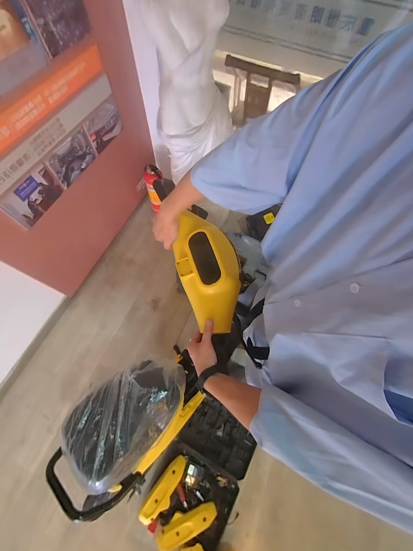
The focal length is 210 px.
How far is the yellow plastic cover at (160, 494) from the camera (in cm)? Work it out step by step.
Edge pixels: (183, 456), (144, 525)
Actual span ≈ 40.5 cm
Apparent span = √((183 − 144)² + (525 − 456)²) = 79 px
Distance = focal length × actual span ÷ apparent span = 210 × 40.5 ÷ 79 = 107.7 cm
